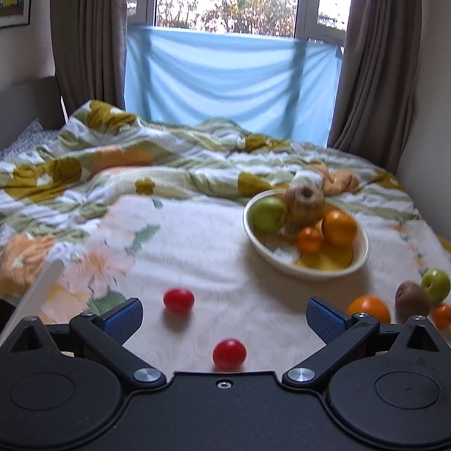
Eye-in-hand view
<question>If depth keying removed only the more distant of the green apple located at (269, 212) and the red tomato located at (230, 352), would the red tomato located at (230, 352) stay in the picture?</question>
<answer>yes</answer>
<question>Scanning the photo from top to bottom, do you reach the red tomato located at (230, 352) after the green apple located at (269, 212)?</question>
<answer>yes</answer>
